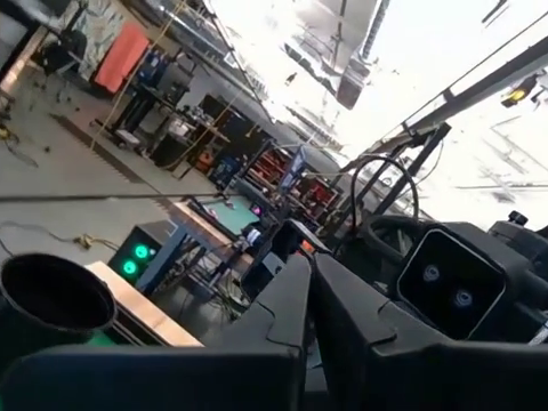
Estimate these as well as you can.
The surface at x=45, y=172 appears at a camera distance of 325.0 centimetres.
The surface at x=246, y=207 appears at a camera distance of 278.7 centimetres.
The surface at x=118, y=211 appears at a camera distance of 355.3 centimetres.
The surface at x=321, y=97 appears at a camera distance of 482.8 centimetres.
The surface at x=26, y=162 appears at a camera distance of 319.5 centimetres.
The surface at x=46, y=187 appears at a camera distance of 301.6 centimetres.
